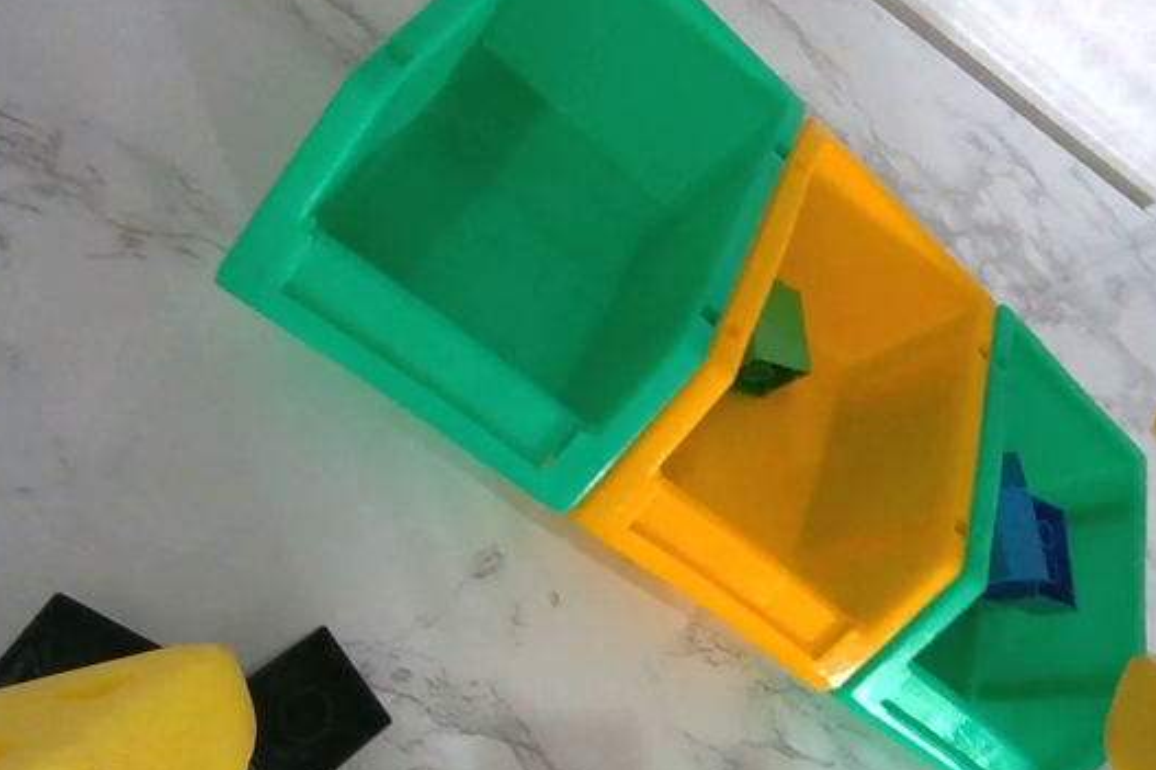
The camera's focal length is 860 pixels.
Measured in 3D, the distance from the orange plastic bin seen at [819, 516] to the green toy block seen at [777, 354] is seven centimetres.
